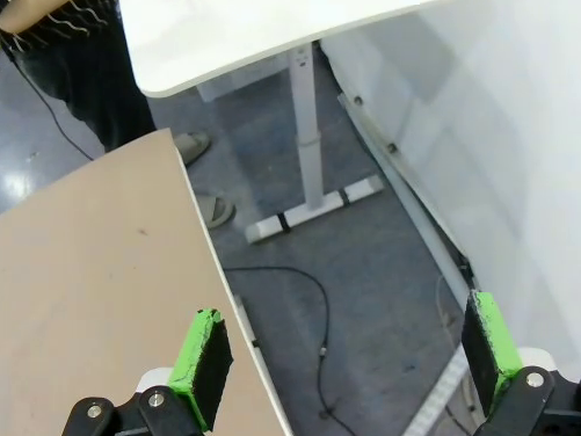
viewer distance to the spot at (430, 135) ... 1.17 meters.
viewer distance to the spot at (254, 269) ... 1.50 meters.
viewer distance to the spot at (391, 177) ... 1.57 meters.
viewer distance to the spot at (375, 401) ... 1.27 meters.
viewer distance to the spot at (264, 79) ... 1.91 meters.
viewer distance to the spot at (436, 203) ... 1.32 meters.
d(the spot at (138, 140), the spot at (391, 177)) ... 1.19 meters.
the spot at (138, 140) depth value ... 0.53 meters.
